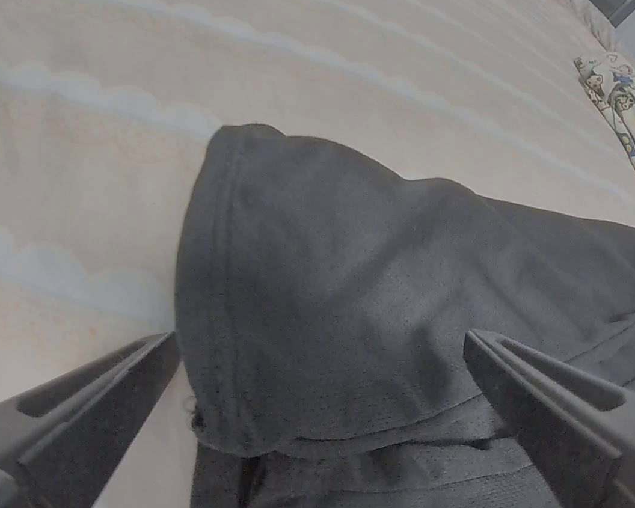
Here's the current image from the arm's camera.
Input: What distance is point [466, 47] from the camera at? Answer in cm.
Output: 24.7 centimetres.
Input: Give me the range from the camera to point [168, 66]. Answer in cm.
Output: 12.6 centimetres.
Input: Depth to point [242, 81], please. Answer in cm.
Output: 13.9 centimetres.
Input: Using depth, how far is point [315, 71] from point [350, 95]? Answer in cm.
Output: 2.5 centimetres.
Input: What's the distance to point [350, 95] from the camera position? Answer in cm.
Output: 16.3 centimetres.
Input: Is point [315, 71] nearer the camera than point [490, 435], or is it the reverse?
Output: Point [490, 435].
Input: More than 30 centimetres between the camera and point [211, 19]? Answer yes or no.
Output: No.
